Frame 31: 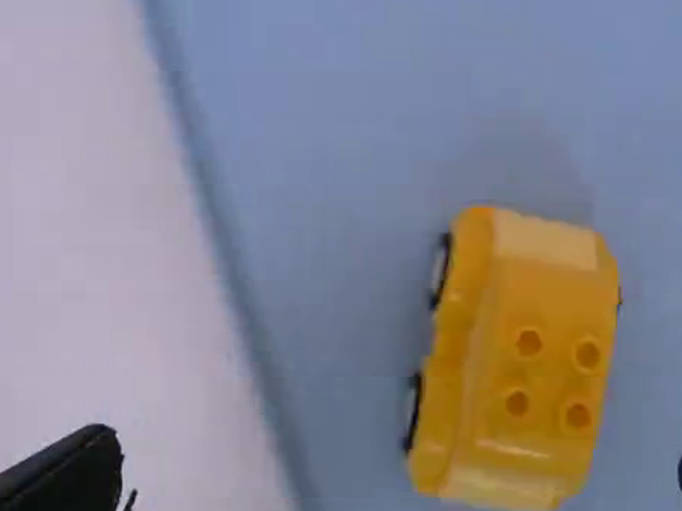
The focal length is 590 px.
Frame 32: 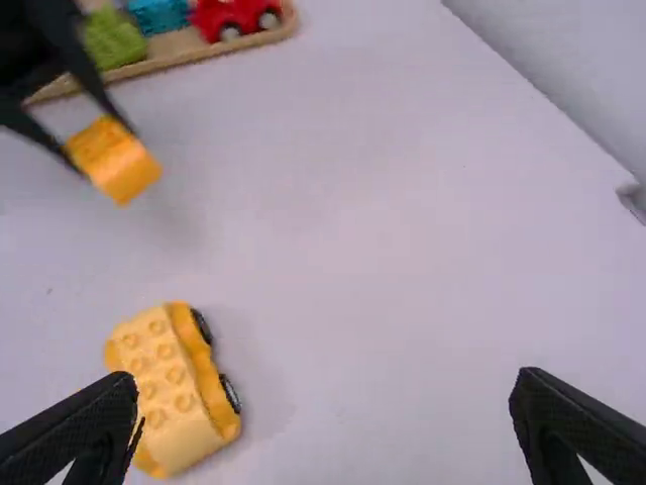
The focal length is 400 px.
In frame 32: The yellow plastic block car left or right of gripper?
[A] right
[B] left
[B] left
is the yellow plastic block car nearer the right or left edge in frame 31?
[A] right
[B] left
[A] right
